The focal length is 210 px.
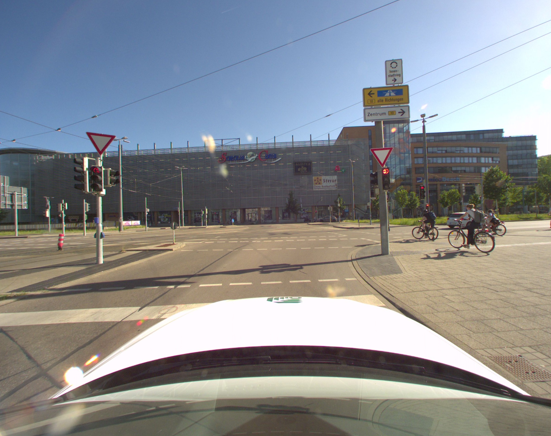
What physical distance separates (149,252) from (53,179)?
305ft

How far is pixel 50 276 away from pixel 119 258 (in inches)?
96.7

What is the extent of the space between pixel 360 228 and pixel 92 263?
2083 cm

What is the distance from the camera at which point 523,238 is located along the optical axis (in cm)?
984

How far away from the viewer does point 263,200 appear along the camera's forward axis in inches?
2486

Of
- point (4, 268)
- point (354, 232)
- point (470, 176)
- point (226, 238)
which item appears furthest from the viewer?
point (470, 176)

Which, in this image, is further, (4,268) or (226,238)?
(226,238)

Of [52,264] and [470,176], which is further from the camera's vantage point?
[470,176]

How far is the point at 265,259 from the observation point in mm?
7732

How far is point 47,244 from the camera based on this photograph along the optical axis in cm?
1471

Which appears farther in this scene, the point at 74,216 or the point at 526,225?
the point at 74,216

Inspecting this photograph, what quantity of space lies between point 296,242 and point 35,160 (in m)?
97.2

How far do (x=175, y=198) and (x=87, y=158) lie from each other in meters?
63.2

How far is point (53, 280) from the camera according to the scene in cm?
540

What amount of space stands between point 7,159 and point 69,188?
805 inches

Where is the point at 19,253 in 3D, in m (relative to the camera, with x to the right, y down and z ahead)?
(-12.57, 1.69, 10.90)

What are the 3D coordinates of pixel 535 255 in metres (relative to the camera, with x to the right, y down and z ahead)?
(7.67, 1.09, 6.09)

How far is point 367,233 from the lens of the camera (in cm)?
1622

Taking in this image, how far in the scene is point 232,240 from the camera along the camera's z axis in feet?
45.5

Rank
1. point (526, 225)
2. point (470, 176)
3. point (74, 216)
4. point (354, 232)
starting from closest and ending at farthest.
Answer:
1. point (354, 232)
2. point (526, 225)
3. point (470, 176)
4. point (74, 216)

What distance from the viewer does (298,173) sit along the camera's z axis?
61.9 m

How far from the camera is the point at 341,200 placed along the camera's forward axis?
2081 inches

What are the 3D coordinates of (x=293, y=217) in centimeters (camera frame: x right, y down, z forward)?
(536, -9, 6305)
